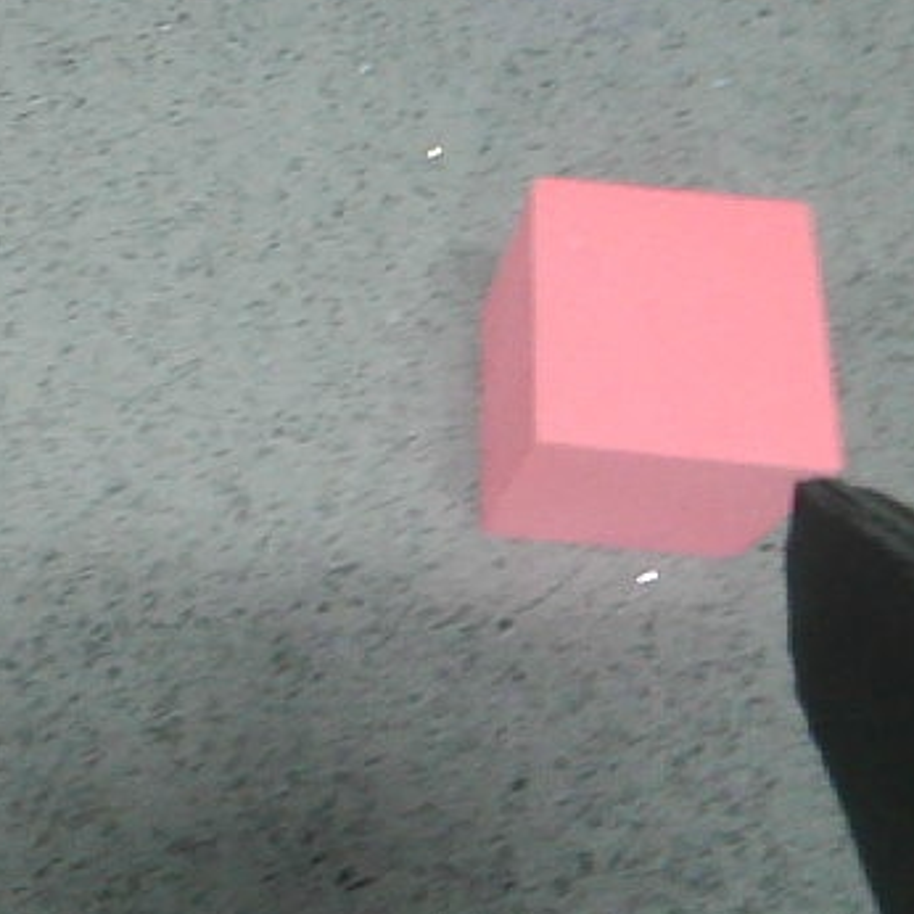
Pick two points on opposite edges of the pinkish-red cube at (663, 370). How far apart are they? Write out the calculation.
Actual size ~ 8.2 cm
Endpoints: (659, 550), (668, 190)
Size in the image = sqrt((668 - 659)**2 + (550 - 190)**2) = 360 px
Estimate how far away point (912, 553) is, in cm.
8.5
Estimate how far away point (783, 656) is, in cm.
29.2
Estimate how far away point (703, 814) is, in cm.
27.5
